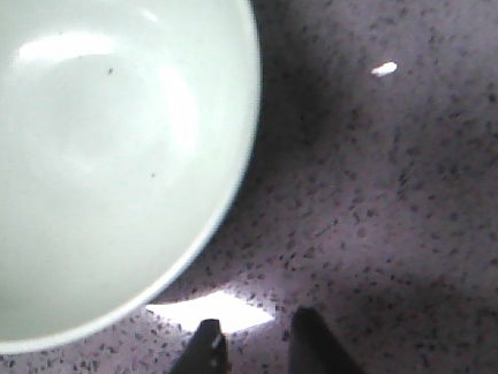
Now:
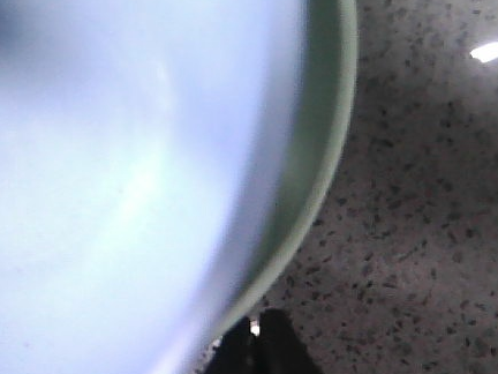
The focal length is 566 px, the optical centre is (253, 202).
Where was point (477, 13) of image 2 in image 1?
[374, 39]
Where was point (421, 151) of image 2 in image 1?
[332, 149]
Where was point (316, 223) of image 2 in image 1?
[249, 209]
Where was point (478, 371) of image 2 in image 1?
[378, 323]
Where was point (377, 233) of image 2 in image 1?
[298, 216]
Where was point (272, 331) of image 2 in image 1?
on the gripper
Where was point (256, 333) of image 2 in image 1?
on the gripper
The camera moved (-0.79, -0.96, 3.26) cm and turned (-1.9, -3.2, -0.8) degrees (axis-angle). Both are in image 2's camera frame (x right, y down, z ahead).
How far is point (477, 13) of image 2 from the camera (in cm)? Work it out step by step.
Match in image 1: (374, 39)
Lens distortion: small
With the camera's turn undone = (374, 39) rotated by (1.9, 3.2, 0.8) degrees = (411, 18)
Shift in x = 411 − 477 = -66 px
Pixels from centre = 411 − 253 = 158 px
Depth = (focal length × move right − pixels from centre × move ahead) ÷ shift = (566 × (-0.79) − 158 × 3.26) ÷ (-66) = (-447.14 − 515.08) ÷ (-66) = -962.22 ÷ (-66) = 14.6 cm
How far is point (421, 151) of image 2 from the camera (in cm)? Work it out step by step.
Match in image 1: (332, 149)
Lens distortion: small
With the camera's turn undone = (332, 149) rotated by (1.9, 3.2, 0.8) degrees = (366, 131)
Shift in x = 366 − 421 = -55 px
Pixels from centre = 366 − 253 = 113 px
Depth = (focal length × move right − pixels from centre × move ahead) ÷ shift = (566 × (-0.79) − 113 × 3.26) ÷ (-55) = (-447.14 − 368.38) ÷ (-55) = -815.52 ÷ (-55) = 14.8 cm
